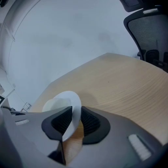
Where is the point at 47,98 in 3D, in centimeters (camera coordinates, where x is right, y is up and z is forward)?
(-28.3, -12.1, 32.3)

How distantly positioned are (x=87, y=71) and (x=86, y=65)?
136 millimetres

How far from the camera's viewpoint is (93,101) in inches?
5.96

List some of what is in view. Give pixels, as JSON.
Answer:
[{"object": "plate", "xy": [75, 100]}]

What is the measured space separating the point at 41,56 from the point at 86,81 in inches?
29.06

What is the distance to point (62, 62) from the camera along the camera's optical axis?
56.1 centimetres

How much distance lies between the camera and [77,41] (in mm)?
441

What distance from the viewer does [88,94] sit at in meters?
0.182

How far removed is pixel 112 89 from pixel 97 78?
0.095 meters

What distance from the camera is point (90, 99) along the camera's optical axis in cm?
16.0

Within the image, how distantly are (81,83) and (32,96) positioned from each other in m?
1.425

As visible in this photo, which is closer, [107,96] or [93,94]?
[107,96]

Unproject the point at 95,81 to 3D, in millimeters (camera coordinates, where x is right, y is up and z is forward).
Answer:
(52, 14, 226)

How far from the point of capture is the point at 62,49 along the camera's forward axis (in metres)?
0.473

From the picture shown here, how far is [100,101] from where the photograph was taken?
0.454ft

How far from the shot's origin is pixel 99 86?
0.184 meters

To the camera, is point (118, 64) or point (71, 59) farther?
point (71, 59)

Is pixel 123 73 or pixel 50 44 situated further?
pixel 50 44
